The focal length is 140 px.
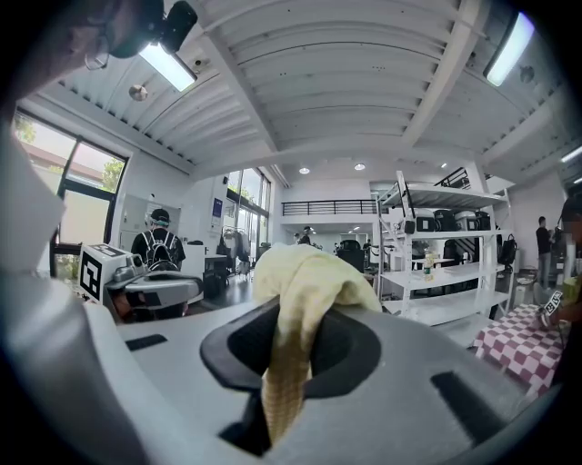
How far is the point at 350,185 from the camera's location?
7.084m

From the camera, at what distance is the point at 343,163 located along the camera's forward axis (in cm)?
702.0

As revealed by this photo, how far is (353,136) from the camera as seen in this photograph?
1.625 metres

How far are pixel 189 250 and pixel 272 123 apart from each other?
2328 millimetres

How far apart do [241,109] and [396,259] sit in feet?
21.888

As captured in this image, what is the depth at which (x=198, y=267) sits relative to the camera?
2.147 metres

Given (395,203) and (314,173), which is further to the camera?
(314,173)

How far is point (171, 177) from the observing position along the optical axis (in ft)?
6.594

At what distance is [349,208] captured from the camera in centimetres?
703.0

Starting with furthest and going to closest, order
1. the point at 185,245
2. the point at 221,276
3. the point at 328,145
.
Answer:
the point at 221,276 > the point at 185,245 > the point at 328,145

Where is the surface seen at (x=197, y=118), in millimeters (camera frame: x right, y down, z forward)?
(-1245, -1452, 1293)

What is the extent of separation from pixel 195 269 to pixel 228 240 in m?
1.631

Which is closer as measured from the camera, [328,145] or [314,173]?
[328,145]

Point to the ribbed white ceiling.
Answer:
(346, 100)

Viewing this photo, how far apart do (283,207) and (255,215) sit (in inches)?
91.00

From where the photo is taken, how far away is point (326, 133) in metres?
1.678

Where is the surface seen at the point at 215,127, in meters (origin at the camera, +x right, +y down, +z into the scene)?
(-1.087, -1.423, 1.514)

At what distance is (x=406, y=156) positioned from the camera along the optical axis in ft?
5.063
